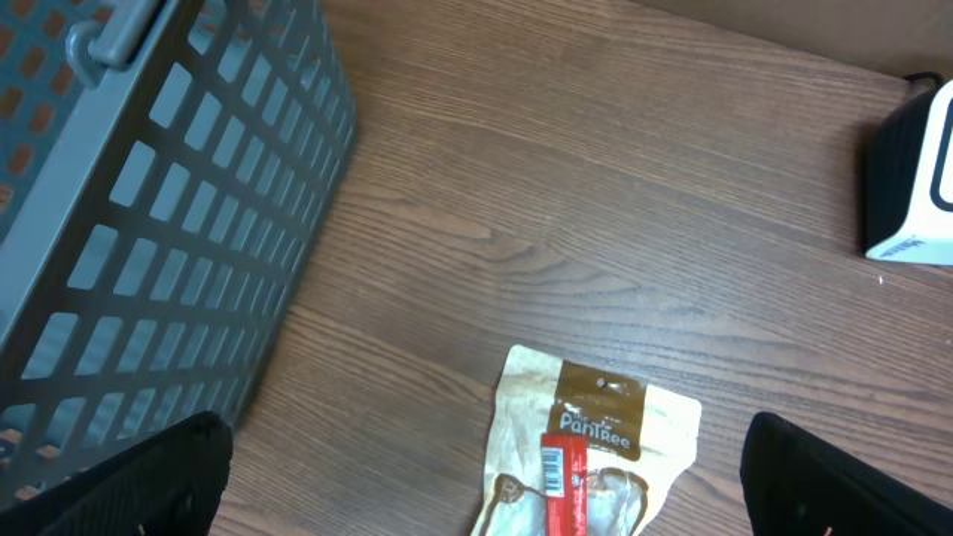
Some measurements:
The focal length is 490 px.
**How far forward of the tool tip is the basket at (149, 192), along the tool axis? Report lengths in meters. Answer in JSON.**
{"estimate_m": 0.119}

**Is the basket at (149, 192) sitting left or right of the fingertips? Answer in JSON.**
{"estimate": "left"}

